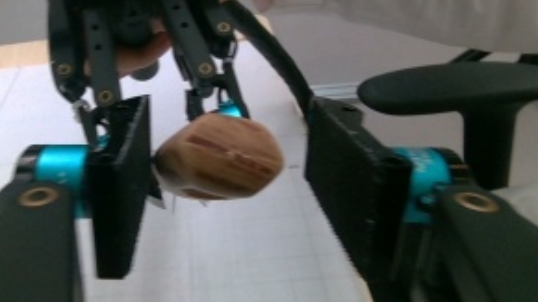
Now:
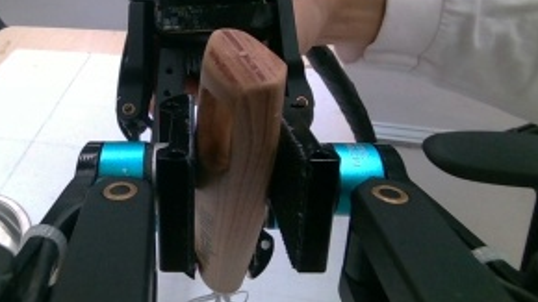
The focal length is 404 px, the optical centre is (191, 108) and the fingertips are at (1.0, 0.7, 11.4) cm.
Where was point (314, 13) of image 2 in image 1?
out of view
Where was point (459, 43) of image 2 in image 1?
out of view
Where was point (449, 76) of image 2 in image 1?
[354, 9]
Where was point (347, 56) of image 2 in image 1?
[260, 5]
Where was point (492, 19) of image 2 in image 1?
out of view
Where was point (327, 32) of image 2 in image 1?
out of view
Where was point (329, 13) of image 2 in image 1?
out of view
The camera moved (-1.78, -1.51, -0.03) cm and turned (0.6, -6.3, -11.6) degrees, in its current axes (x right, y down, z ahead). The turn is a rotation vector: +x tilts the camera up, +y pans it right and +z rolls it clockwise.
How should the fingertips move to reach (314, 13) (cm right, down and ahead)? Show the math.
Same point in image 1: out of view, so can't triangulate
Depth by eye: about 25.5 cm
Right of the camera = (x - centre x) * depth / focal length = (314 - 191) * 25.5 / 404 = 7.8 cm
Down from the camera = (y - centre y) * depth / focal length = (13 - 108) * 25.5 / 404 = -6.0 cm
Offset = (right, down, depth) - fingertips = (7.8, -6.0, 25.5) - (1.0, 0.7, 11.4) = (6.8, -6.7, 14.1) cm
Would closing now pinch that exact spot? no
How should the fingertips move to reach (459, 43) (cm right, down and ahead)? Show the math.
Same point in image 1: out of view, so can't triangulate
Depth by eye: about 27.1 cm
Right of the camera = (x - centre x) * depth / focal length = (459 - 191) * 27.1 / 404 = 18.0 cm
Down from the camera = (y - centre y) * depth / focal length = (43 - 108) * 27.1 / 404 = -4.4 cm
Offset = (right, down, depth) - fingertips = (18.0, -4.4, 27.1) - (1.0, 0.7, 11.4) = (17.0, -5.1, 15.7) cm
Would closing now pinch that exact spot? no
